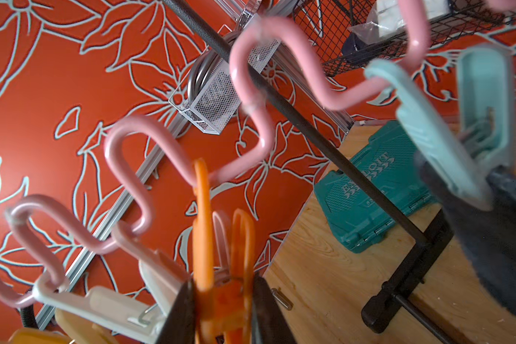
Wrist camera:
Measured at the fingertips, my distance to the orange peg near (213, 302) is 1.5 centimetres.
